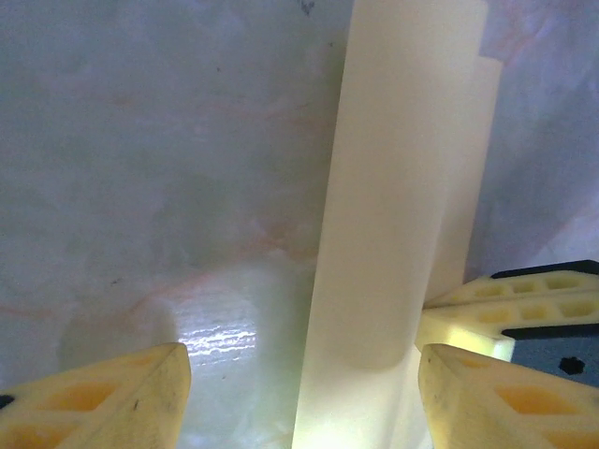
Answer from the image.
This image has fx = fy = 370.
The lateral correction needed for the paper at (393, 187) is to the right.
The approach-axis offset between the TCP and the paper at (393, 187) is 0.03 m.
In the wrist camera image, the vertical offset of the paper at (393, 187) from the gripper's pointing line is 0.03 m up.
